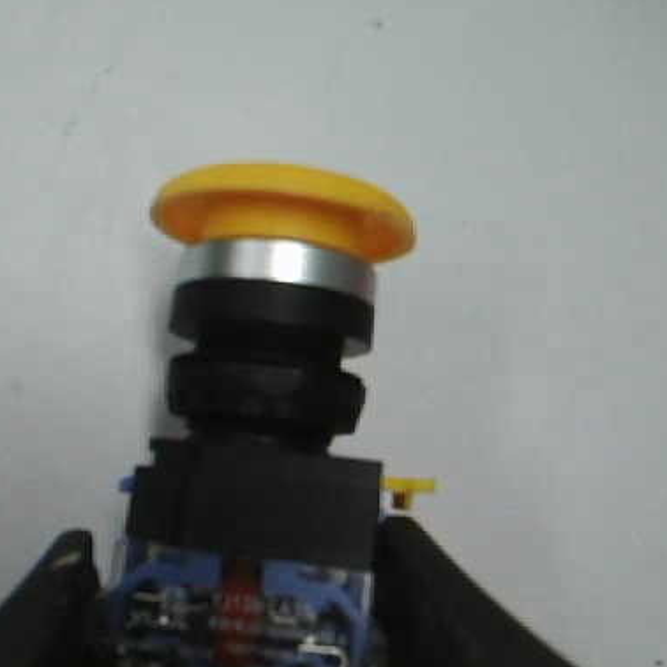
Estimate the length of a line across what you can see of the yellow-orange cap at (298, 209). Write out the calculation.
Real span ≈ 3.4 cm
Endpoints: (157, 196), (411, 221)
Span in pixels = √((411 - 157)² + (221 - 196)²) = 255 px
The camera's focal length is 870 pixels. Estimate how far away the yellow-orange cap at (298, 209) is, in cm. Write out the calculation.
Depth = focal length · real span / span in pixels = 870 · 3.4 / 255 = 11.6 cm
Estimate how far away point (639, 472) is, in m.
0.18
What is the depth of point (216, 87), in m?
0.16
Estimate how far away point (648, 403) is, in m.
0.18
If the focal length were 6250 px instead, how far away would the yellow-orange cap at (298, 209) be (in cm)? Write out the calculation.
Depth = focal length · real span / span in pixels = 6250 · 3.4 / 255 = 83.3 cm
